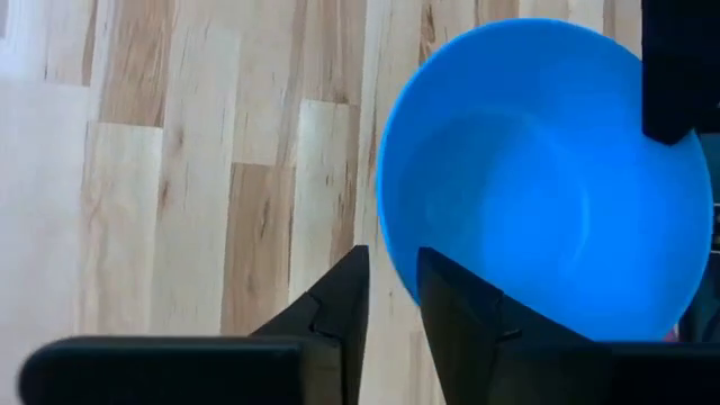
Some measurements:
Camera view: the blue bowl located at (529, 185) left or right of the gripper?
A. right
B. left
A
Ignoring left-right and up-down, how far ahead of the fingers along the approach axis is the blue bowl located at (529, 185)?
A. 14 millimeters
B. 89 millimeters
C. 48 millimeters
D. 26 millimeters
C
